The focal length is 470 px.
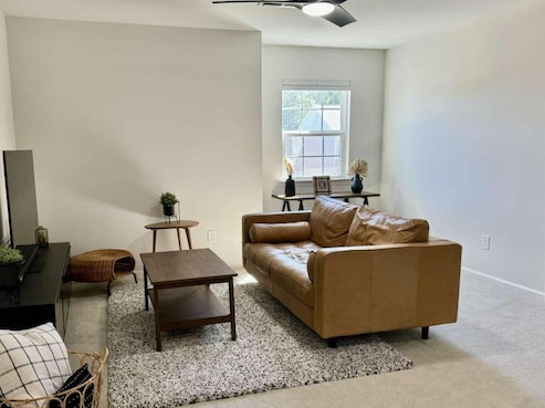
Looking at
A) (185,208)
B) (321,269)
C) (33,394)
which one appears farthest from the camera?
(185,208)

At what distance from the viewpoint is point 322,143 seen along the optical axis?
5.92 m

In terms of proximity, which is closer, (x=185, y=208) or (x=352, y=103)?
(x=185, y=208)

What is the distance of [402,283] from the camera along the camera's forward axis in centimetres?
285

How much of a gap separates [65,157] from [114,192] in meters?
0.54

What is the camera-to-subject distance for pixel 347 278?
2.72 metres

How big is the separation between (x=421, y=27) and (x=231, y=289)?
3.42 metres

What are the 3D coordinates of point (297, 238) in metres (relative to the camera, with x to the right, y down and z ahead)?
(0.23, 0.31, 4.19)

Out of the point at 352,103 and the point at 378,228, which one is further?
the point at 352,103

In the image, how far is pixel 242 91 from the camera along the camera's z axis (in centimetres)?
481

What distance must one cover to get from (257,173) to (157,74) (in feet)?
4.54

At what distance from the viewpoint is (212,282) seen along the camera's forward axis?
2917mm

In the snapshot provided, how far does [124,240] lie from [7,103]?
1.58 meters

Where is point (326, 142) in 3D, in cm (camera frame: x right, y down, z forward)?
(68, -77, 594)

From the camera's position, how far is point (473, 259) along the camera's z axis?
4604 millimetres

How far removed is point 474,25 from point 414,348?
314 centimetres

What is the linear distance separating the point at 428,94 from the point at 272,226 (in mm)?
2419

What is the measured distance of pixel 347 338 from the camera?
3.01 metres

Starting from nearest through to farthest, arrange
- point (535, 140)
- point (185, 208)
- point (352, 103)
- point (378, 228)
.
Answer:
1. point (378, 228)
2. point (535, 140)
3. point (185, 208)
4. point (352, 103)

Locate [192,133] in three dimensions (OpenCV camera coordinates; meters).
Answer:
(-0.80, -0.71, 4.71)

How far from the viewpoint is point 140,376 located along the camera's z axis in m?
2.48

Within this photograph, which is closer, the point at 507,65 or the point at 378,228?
the point at 378,228

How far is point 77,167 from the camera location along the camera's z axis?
14.4 ft
